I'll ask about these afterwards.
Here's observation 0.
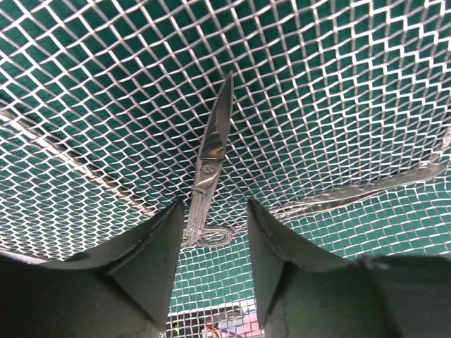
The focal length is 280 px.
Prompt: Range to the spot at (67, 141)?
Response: Roughly 11 cm from the viewpoint.

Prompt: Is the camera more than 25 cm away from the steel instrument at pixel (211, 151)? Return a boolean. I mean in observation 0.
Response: false

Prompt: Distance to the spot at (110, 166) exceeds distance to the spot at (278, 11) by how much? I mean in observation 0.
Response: Close to 4 cm.

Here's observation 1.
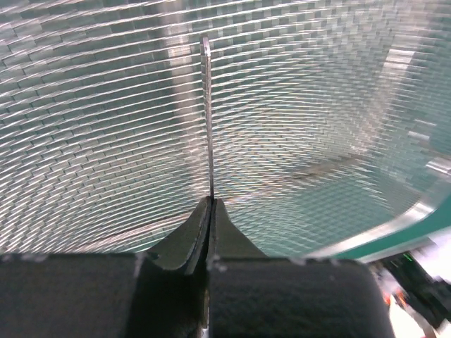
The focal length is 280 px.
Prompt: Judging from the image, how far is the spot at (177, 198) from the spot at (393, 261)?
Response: Just about 59 cm.

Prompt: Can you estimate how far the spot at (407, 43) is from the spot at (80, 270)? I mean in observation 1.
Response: Around 23 cm, point to point.

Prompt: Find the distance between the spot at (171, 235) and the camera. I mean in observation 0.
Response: That's 12 cm.

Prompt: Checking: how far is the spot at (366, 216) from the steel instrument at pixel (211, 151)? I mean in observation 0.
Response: 11 cm

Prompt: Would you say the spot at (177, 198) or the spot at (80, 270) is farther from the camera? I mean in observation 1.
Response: The farther one is the spot at (177, 198).

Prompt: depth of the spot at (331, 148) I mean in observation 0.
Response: Estimated at 13 cm.

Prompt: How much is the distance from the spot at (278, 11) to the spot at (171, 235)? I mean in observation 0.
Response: Estimated: 9 cm.

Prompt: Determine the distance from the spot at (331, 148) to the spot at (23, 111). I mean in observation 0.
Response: Somewhere around 12 cm.

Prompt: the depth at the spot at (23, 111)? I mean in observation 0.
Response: Estimated at 10 cm.

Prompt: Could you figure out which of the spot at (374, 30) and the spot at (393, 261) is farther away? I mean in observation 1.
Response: The spot at (393, 261), I'd say.

